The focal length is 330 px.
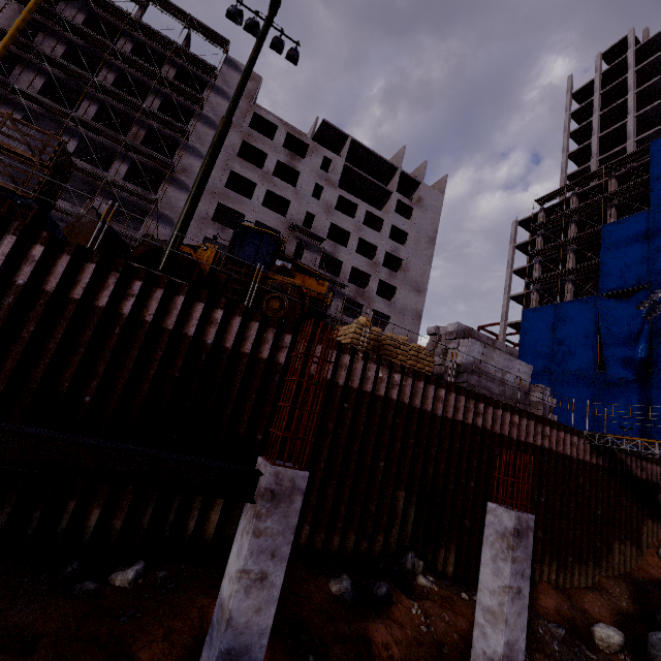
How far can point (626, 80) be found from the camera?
45.5 m

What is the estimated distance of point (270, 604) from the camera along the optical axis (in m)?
4.21

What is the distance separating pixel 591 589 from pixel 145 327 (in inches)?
753

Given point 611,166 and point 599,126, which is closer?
point 611,166

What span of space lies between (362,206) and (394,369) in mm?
34583

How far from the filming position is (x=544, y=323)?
121ft

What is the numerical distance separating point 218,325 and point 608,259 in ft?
132

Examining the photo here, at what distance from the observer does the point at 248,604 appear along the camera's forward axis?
4.10 m

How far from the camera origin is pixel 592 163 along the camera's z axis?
147 ft

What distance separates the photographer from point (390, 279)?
41.7m

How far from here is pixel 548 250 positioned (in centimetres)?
4081

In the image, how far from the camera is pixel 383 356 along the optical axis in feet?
39.7

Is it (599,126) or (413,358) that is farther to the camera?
(599,126)

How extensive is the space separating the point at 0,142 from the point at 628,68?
68271 mm

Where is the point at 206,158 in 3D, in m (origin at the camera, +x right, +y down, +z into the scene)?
(-3.74, -5.17, 9.93)

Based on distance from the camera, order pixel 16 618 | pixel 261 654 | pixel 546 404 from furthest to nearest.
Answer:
pixel 546 404
pixel 16 618
pixel 261 654

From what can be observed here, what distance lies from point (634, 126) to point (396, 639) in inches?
2373

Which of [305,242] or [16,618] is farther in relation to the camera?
[305,242]

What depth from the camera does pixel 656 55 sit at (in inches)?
1667

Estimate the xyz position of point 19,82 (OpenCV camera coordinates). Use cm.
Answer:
(-2587, -2063, 2745)

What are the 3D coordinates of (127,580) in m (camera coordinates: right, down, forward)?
(-3.89, 4.80, 6.34)

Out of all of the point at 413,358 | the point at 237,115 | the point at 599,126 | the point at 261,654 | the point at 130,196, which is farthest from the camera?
the point at 599,126

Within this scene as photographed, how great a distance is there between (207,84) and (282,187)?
41.9 feet
